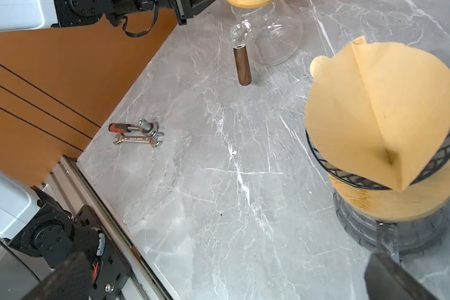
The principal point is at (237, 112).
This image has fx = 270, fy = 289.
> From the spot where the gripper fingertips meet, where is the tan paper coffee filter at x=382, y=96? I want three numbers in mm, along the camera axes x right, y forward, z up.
(116, 114, 60)
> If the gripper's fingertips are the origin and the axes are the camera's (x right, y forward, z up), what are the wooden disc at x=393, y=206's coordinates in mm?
(124, 113, -18)
